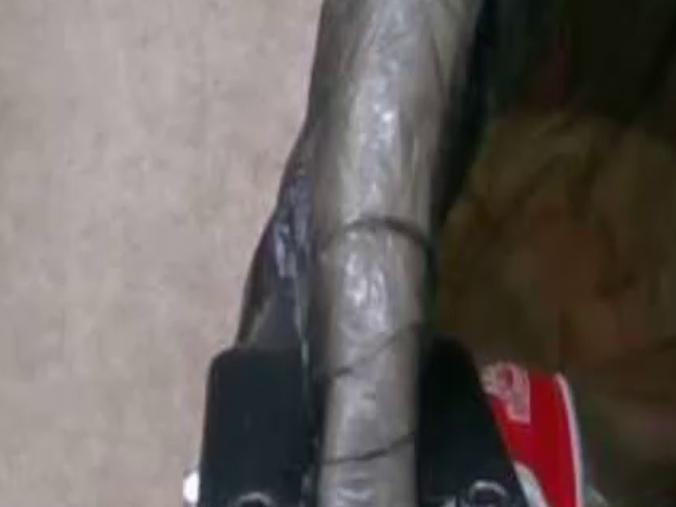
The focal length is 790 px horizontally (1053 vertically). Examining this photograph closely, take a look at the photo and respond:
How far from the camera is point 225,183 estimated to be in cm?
73.8

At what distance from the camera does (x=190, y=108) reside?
0.793m

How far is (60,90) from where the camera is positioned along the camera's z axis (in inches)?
31.44

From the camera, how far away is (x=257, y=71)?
83.0cm

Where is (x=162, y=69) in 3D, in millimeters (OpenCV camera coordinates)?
(-186, -146, 823)

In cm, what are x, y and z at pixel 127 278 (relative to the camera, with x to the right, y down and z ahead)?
(-18.3, 1.6, 66.8)

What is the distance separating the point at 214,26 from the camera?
34.20 inches

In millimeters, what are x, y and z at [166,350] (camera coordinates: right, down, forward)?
(-142, 60, 632)

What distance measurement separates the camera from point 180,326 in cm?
64.6

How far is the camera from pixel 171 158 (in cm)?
75.3

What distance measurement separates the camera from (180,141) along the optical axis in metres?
0.765

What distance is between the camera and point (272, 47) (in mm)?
852
